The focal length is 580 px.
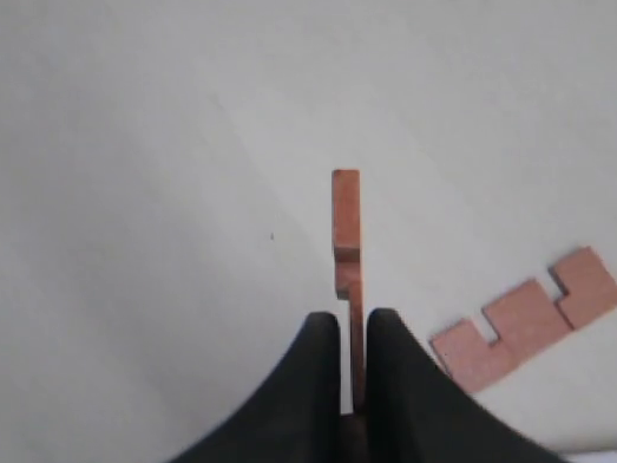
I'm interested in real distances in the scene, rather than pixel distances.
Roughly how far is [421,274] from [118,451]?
128mm

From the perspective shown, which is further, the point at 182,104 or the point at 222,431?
the point at 182,104

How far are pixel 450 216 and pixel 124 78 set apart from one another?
0.143 m

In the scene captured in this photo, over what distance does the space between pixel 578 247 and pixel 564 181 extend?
28mm

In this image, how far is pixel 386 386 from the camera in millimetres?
86

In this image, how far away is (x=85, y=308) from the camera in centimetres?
22.1

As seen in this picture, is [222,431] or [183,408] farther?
[183,408]

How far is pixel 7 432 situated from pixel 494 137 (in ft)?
0.708

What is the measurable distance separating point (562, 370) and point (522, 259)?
45mm

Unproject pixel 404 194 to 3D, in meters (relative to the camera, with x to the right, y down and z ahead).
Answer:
(0.039, -0.015, 0.235)

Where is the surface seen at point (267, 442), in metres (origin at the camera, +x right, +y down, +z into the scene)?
(-0.005, 0.025, 0.070)

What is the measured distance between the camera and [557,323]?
225 mm

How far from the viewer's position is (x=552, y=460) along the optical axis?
0.209ft

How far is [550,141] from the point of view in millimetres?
241

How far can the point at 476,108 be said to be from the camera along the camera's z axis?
242 millimetres

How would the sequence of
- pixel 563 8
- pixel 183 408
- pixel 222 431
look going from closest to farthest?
1. pixel 222 431
2. pixel 183 408
3. pixel 563 8

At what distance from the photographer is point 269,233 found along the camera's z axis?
9.05 inches

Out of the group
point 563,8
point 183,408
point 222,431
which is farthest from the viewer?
point 563,8

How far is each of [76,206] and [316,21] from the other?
4.86 inches

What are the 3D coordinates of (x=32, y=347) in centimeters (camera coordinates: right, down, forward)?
(-10.0, 4.2, 21.8)

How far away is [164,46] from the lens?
241 millimetres

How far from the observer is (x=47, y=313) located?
0.722 ft
